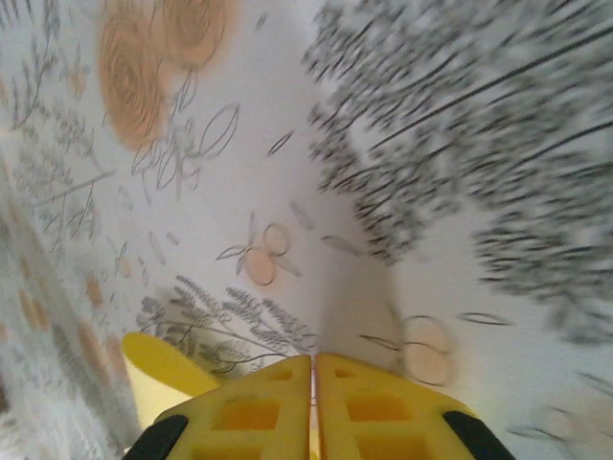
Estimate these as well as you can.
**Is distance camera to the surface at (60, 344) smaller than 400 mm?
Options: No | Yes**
Yes

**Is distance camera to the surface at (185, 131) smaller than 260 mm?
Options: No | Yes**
Yes

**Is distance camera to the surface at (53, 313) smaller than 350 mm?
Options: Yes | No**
Yes

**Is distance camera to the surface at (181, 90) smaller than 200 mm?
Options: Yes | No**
Yes

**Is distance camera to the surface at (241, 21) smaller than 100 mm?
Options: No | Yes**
Yes

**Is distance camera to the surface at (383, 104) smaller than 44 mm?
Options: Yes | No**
No

